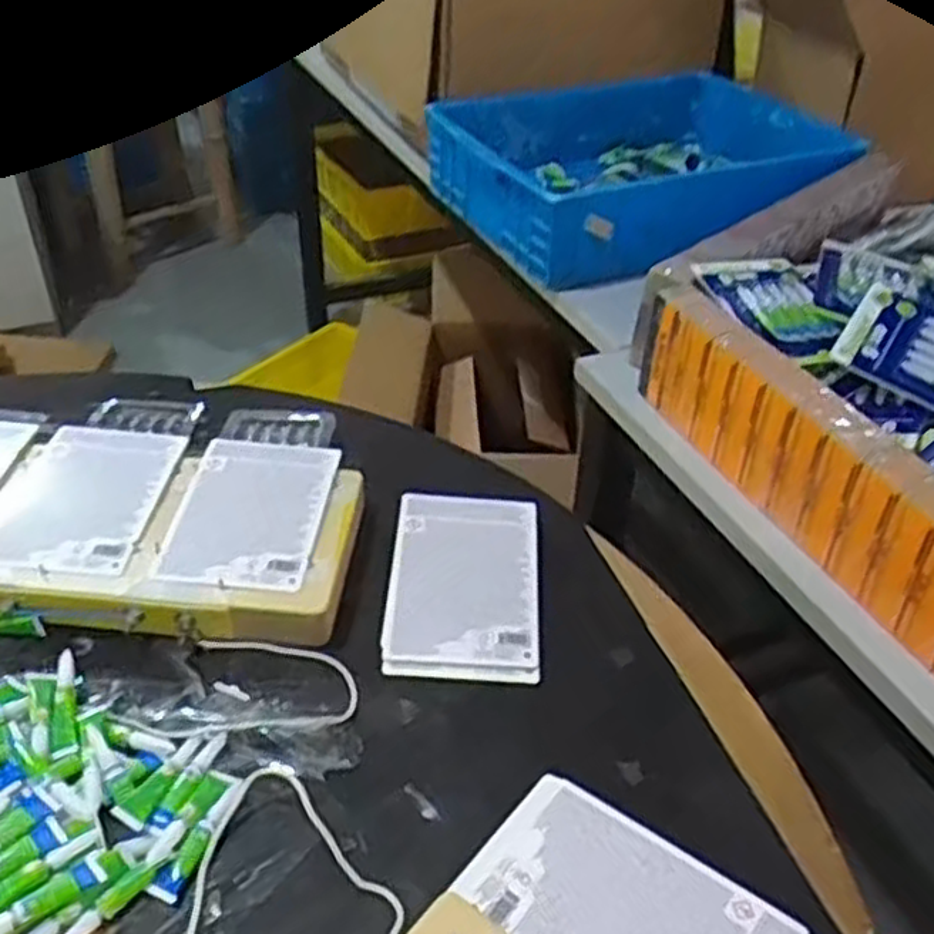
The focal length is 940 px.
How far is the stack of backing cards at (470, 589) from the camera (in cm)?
75.4
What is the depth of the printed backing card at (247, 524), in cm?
76.6
